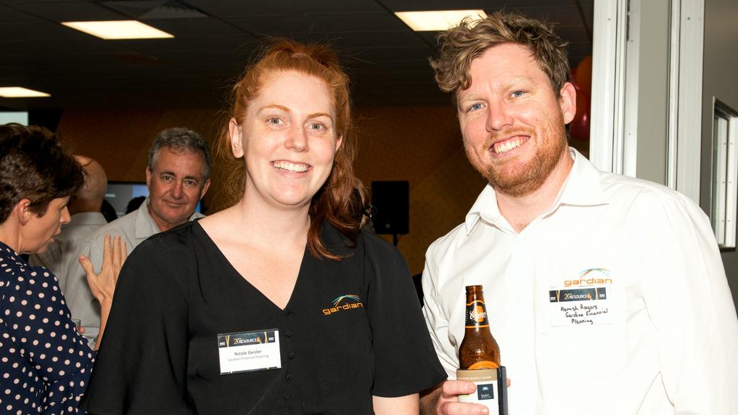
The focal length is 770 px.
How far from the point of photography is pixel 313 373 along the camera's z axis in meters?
1.48

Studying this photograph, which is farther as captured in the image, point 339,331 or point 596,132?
point 596,132

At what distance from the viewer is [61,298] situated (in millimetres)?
2191

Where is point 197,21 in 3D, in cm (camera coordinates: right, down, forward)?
(-144, -157, 655)

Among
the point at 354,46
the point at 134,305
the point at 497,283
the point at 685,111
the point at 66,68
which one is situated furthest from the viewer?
the point at 66,68

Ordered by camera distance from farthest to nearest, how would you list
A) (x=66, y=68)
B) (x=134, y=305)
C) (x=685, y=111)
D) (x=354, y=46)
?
(x=66, y=68) → (x=354, y=46) → (x=685, y=111) → (x=134, y=305)

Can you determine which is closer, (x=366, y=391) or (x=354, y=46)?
(x=366, y=391)

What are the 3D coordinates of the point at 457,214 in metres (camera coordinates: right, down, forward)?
(1.34, 0.10, 11.54)

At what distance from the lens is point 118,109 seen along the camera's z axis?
40.8 ft

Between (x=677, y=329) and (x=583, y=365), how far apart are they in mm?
203

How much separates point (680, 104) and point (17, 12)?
5849 mm

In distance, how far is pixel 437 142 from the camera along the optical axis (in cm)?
1158

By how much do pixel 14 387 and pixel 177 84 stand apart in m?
8.13

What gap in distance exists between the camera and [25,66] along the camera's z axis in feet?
29.0

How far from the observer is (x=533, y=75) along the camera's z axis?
171 centimetres

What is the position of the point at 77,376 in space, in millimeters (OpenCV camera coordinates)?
(-803, 465, 2149)

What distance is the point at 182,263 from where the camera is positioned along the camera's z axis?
4.89 ft

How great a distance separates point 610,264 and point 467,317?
319mm

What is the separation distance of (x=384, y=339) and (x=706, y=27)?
1.27 m

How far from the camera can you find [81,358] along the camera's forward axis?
217cm

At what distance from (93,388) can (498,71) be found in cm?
106

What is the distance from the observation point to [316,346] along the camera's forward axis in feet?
4.92

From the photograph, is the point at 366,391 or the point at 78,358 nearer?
the point at 366,391
